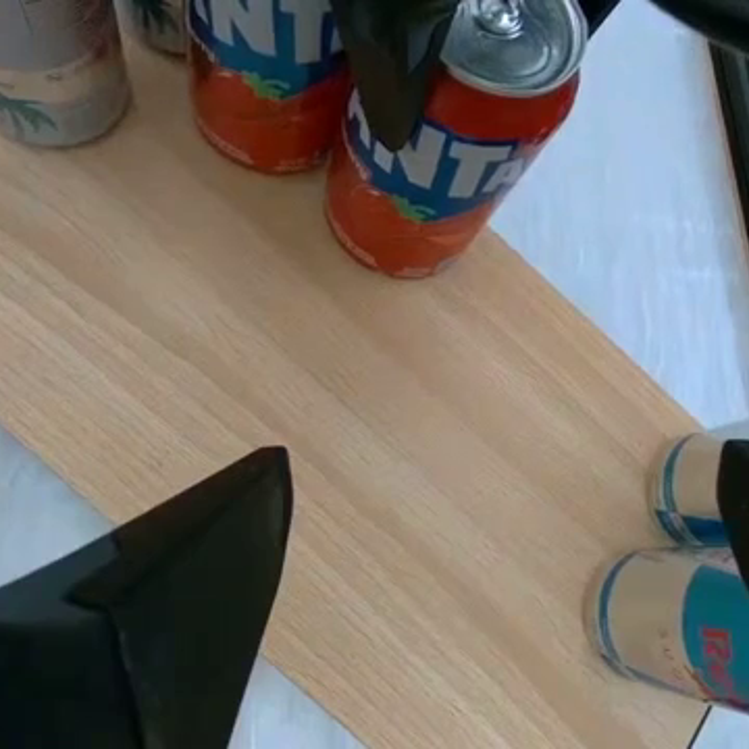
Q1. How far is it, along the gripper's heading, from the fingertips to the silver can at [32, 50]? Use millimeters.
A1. about 137 millimeters

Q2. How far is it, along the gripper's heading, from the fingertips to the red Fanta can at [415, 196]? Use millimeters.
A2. about 131 millimeters

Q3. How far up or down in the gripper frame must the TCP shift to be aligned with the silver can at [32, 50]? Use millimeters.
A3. up by 77 millimeters

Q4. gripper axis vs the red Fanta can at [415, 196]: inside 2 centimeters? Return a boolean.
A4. false

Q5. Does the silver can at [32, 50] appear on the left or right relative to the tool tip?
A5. left

